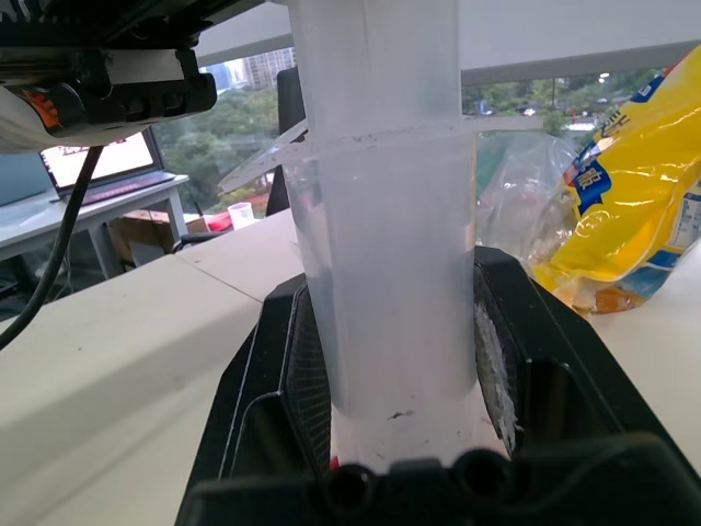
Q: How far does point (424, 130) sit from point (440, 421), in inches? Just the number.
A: 2.3
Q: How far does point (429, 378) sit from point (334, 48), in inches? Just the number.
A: 2.4
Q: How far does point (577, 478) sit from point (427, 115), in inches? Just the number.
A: 2.3
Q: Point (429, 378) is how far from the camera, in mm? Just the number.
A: 83
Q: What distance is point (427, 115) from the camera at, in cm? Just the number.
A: 7.3
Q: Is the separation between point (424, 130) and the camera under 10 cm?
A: Yes.
